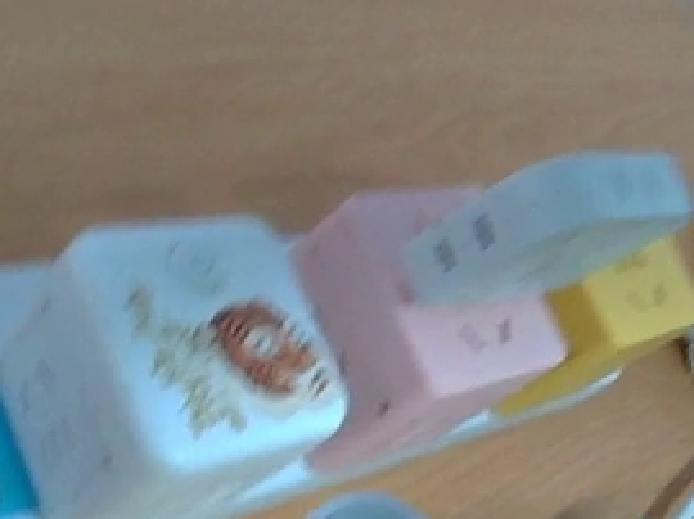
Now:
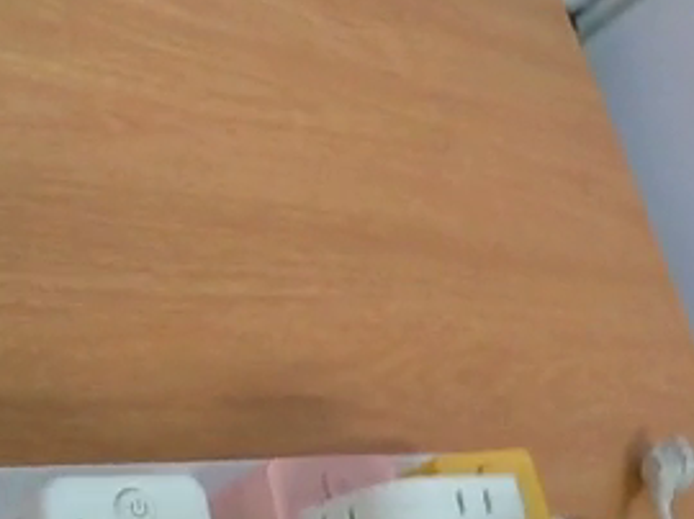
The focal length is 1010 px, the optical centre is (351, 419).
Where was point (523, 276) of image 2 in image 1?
[550, 22]
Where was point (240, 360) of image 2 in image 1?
[260, 136]
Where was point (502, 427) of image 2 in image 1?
hidden
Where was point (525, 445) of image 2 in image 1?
hidden
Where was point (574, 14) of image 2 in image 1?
out of view
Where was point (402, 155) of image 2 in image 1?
out of view
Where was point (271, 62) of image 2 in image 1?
out of view
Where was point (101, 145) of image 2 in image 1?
out of view
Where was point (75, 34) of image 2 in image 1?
out of view
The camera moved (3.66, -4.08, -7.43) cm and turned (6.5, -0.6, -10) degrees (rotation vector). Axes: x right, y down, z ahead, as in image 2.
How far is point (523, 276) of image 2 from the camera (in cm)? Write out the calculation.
Same point in image 1: (550, 22)
Lens distortion: small
With the camera's turn undone = (550, 22) rotated by (-6.5, 0.6, 10) degrees = (608, 187)
Parallax in y = 187 - 276 = -89 px
Pixels from centre = 187 - 419 = -232 px
Depth = (focal length * move down - pixels from centre * move ahead) / parallax = (1010 * (-4.08) - (-232) * (-7.43)) / (-89) = (-4120.8 - 1723.76) / (-89) = -5844.56 / (-89) = 65.7 cm
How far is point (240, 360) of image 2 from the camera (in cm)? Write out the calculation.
Same point in image 1: (260, 136)
Lens distortion: small
With the camera's turn undone = (260, 136) rotated by (-6.5, 0.6, 10) degrees = (312, 246)
Parallax in y = 246 - 360 = -114 px
Pixels from centre = 246 - 419 = -173 px
Depth = (focal length * move down - pixels from centre * move ahead) / parallax = (1010 * (-4.08) - (-173) * (-7.43)) / (-114) = (-4120.8 - 1285.39) / (-114) = -5406.19 / (-114) = 47.4 cm
